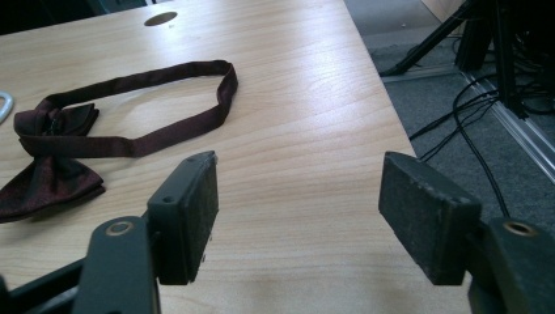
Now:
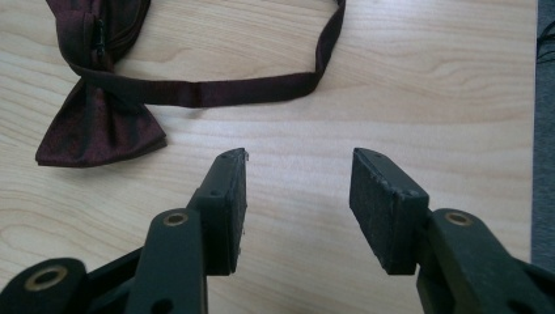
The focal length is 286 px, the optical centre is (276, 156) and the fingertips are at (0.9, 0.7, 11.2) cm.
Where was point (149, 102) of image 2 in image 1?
[88, 156]
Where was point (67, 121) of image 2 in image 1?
[15, 190]
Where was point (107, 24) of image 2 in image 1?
[62, 127]
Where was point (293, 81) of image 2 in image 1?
[206, 116]
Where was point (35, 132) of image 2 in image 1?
out of view
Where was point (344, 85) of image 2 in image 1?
[245, 114]
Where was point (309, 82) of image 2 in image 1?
[218, 115]
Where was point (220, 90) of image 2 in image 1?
[148, 140]
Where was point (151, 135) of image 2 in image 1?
[89, 182]
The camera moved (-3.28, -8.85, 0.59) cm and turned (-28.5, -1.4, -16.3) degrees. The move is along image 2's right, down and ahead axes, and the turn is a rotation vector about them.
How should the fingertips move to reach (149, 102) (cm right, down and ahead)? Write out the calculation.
In image 1: (88, 156)
Lens distortion: small
Without the rotation = (88, 156) rotated by (28.5, 1.4, 16.3) degrees = (94, -62)
Shift in y = -62 - 102 = -164 px
Pixels from centre = -62 - 156 = -218 px
Depth = (focal length * move down - pixels from centre * move ahead) / shift = (286 * (-8.85) - (-218) * 0.59) / (-164) = (-2531.1 - (-128.62)) / (-164) = -2402.48 / (-164) = 14.6 cm
Right of the camera = (x - centre x) * depth / focal length = (149 - 276) * 14.6 / 286 = -6.5 cm
Down from the camera = (y - centre y) * depth / focal length = (102 - 156) * 14.6 / 286 = -2.8 cm
From the fingertips = (right, down, depth) - fingertips = (-6.5, -2.8, 14.6) - (0.9, 0.7, 11.2) = (-7.4, -3.5, 3.4) cm
Between the fingers? no
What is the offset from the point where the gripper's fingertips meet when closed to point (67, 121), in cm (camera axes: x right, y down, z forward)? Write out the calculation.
In image 1: (15, 190)
Lens distortion: small
Without the rotation = (15, 190) rotated by (28.5, 1.4, 16.3) degrees = (15, -42)
Shift in y = -42 - 121 = -163 px
Pixels from centre = -42 - 156 = -198 px
Depth = (focal length * move down - pixels from centre * move ahead) / shift = (286 * (-8.85) - (-198) * 0.59) / (-163) = (-2531.1 - (-116.82)) / (-163) = -2414.28 / (-163) = 14.8 cm
Right of the camera: about -11.0 cm
Down from the camera: about -1.9 cm
From the fingertips = (right, down, depth) - fingertips = (-11.0, -1.9, 14.8) - (0.9, 0.7, 11.2) = (-11.9, -2.6, 3.6) cm
Between the fingers? no
